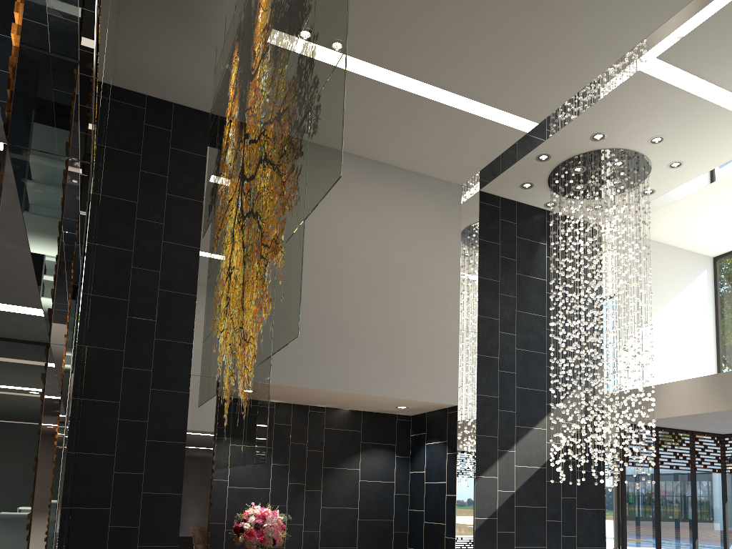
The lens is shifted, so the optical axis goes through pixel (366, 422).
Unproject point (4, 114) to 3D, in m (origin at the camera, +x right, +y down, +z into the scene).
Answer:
(-1.28, -1.10, 2.19)

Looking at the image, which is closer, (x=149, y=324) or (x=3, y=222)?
(x=3, y=222)

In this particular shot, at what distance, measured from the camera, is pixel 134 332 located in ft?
21.8

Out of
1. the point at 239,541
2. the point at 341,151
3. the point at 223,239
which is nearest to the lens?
the point at 341,151

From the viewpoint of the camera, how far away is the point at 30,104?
2.13m

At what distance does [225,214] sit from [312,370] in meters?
2.82

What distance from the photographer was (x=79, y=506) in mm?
6262

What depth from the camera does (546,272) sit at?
362 inches

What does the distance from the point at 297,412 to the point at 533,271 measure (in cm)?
404

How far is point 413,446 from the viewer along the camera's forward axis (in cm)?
932

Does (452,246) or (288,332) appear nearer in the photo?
(288,332)

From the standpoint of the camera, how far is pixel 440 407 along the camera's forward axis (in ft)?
28.1

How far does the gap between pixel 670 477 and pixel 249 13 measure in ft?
28.5

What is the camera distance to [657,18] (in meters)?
5.62

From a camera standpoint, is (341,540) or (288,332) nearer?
(288,332)

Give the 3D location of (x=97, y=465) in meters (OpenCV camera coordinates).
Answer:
(-2.77, 0.44, 6.37)

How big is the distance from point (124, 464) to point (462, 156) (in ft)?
18.4

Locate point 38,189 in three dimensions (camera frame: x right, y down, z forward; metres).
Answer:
(-1.28, -0.91, 2.41)

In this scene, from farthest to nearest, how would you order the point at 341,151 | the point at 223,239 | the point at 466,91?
1. the point at 466,91
2. the point at 223,239
3. the point at 341,151

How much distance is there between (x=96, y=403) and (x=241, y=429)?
134 inches

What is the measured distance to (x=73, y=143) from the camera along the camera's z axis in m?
2.36

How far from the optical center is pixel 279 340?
123 inches

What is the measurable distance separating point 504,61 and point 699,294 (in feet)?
20.7
